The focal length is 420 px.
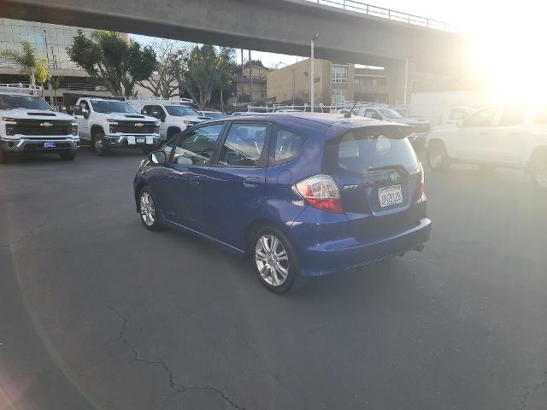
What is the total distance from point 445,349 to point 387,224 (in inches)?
46.7

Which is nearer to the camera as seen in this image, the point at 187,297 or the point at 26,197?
the point at 187,297

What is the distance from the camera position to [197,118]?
17.2m

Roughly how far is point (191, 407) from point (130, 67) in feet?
147

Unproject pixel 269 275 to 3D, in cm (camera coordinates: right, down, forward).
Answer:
(-4, 69, 407)

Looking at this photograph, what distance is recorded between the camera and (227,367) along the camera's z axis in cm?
292

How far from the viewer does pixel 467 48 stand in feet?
137

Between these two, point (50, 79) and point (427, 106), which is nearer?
point (427, 106)

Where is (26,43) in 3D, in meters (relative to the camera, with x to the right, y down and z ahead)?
(-24.70, -16.08, 41.44)

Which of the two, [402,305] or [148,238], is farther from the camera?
[148,238]

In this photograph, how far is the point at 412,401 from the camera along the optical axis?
2576 mm

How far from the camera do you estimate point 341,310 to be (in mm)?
3725

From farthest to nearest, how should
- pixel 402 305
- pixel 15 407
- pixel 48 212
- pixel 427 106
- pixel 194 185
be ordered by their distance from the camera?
1. pixel 427 106
2. pixel 48 212
3. pixel 194 185
4. pixel 402 305
5. pixel 15 407

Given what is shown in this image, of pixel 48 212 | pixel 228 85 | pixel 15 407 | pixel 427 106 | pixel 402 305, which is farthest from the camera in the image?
pixel 228 85

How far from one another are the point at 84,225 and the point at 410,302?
16.1 ft

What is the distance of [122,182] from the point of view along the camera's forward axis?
10172 mm

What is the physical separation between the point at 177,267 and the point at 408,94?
4028 cm

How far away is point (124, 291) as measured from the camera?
4074 mm

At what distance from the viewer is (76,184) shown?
9.80 m

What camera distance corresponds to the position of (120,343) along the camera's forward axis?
3201mm

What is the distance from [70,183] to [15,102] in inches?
221

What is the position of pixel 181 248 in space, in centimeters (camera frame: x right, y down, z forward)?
(-117, 56, 529)

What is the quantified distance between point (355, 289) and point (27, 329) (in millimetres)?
2930
